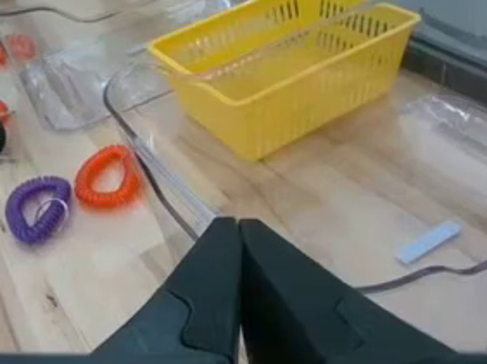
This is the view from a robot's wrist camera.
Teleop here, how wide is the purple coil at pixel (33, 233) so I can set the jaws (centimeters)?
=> Around 4.9 centimeters, I'd say.
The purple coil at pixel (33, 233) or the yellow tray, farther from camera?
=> The yellow tray is deeper.
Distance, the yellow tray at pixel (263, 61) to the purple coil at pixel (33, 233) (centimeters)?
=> Close to 22.1 centimeters.
